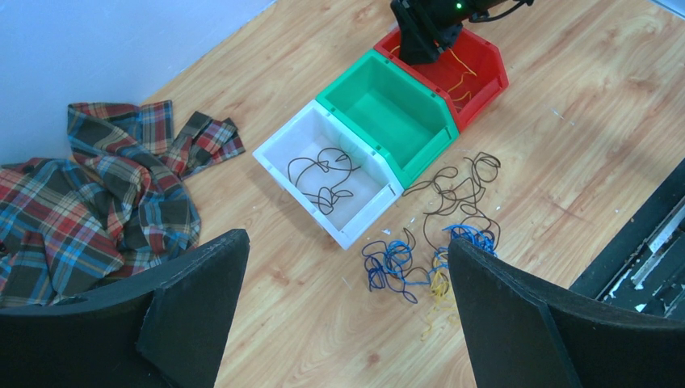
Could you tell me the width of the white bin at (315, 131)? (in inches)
4.7 in
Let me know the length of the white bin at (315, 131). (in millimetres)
184 mm
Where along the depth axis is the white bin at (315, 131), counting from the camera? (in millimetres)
547 mm
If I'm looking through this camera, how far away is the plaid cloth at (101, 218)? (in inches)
20.1 in
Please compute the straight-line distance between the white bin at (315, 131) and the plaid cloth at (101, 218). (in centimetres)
34.4 cm
